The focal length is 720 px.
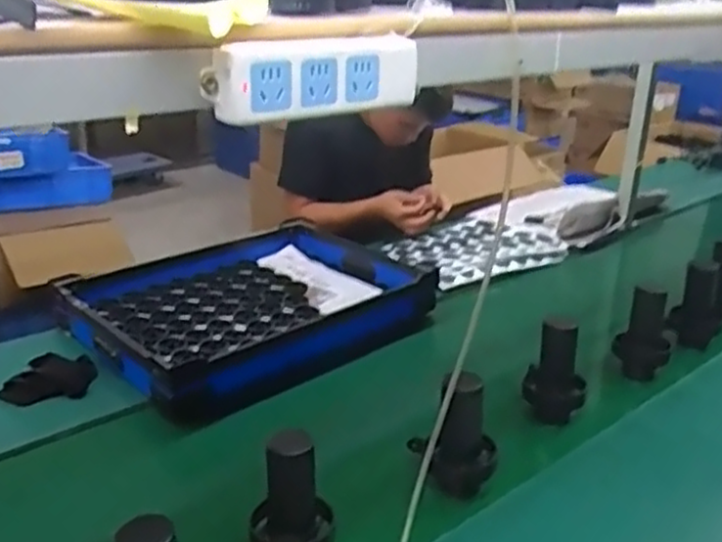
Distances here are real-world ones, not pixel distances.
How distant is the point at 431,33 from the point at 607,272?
4.964 feet

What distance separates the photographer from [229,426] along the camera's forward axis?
1.13 meters

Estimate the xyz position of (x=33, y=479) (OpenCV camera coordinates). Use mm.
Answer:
(-463, 295, 1024)

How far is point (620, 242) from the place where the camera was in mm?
2091

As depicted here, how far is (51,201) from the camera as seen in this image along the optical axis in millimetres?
2673

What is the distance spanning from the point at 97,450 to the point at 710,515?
868 millimetres

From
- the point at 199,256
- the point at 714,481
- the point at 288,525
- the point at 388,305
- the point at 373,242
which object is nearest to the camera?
the point at 288,525

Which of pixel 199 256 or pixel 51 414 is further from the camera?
pixel 199 256

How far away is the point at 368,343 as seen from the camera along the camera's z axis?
4.438ft

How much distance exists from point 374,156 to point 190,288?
703mm

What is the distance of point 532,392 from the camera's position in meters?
1.18

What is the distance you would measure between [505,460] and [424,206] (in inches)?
36.60

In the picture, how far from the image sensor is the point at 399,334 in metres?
1.40

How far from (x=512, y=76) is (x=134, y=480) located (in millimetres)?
784

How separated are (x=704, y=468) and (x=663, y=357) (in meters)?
0.26

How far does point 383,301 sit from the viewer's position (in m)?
1.39

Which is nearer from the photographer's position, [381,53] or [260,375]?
[381,53]

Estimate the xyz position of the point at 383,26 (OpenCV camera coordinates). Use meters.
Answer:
(0.018, -0.201, 0.594)

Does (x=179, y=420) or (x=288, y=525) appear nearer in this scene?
(x=288, y=525)

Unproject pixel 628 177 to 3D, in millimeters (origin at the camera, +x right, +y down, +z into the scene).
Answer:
(763, -267, 2066)

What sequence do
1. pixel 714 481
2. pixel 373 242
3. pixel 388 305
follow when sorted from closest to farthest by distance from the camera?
pixel 714 481, pixel 388 305, pixel 373 242

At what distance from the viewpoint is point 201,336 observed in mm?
1330

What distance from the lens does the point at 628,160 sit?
6.689 ft
